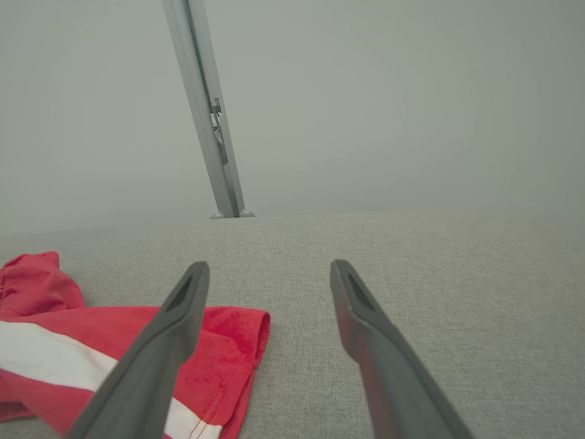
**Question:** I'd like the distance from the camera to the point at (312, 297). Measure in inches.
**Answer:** Around 10.6 in.

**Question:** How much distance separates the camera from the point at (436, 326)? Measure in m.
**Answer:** It's 0.235 m away.

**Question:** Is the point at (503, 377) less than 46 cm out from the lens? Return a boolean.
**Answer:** true

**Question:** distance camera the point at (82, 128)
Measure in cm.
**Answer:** Roughly 69.2 cm from the viewpoint.

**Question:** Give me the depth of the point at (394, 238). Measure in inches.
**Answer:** Looks like 14.0 in.

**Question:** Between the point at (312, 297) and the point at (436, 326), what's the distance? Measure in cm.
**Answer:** Approximately 10.0 cm.

